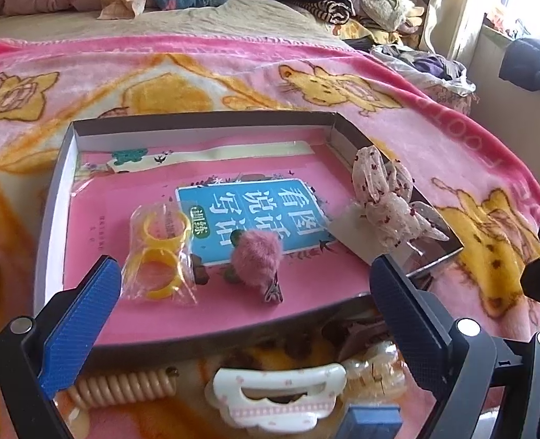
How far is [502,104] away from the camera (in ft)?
4.23

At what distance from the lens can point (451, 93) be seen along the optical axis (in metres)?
1.14

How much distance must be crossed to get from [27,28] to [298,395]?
44.52 inches

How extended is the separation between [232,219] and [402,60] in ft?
4.51

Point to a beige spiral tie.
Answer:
(123,386)

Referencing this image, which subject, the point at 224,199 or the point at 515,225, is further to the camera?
the point at 515,225

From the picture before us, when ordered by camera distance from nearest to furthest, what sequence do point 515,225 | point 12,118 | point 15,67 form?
point 12,118 → point 515,225 → point 15,67

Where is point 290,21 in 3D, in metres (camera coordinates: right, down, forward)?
(0.085, -0.680, 0.965)

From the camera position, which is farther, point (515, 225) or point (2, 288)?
point (515, 225)

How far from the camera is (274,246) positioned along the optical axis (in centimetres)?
20.4

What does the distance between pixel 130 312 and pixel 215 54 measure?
50.4 centimetres

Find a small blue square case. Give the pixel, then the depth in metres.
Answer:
[363,436], 0.134 metres

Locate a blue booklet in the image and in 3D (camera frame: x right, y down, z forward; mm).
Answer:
[254, 211], at (-13, -7, 268)

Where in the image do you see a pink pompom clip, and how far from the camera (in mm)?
(257,253), 198 mm

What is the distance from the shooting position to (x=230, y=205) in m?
0.27

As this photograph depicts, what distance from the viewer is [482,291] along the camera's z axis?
24.8 centimetres

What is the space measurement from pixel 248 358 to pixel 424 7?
6.398 ft

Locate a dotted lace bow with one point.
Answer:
(382, 196)

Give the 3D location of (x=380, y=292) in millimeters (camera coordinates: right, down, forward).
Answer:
(39, 26, 107)

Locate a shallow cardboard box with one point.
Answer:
(50,217)

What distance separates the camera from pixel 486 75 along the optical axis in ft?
4.47

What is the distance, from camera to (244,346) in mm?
181

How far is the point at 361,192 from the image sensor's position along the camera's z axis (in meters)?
0.25
